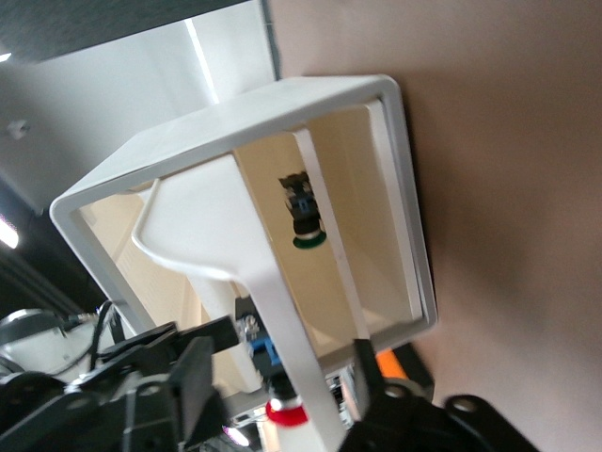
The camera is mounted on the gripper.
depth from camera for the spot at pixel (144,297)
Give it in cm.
About 34.7 centimeters

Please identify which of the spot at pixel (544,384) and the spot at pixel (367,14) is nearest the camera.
The spot at pixel (544,384)

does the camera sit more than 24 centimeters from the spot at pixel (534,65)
No

